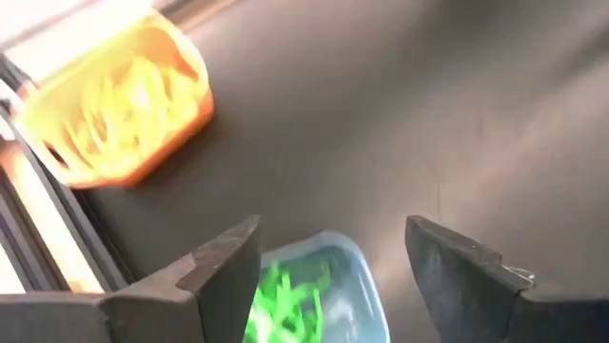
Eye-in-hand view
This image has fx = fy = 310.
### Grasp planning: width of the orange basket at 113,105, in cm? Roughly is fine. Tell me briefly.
The orange basket at 113,105 is approximately 16cm in width.

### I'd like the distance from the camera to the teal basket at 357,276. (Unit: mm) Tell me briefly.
The camera is separated from the teal basket at 357,276 by 257mm.

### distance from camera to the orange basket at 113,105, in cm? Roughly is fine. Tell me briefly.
The orange basket at 113,105 is at a depth of 30cm.

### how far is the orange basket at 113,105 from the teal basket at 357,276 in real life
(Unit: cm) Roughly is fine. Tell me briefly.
The distance from the teal basket at 357,276 to the orange basket at 113,105 is 28cm.

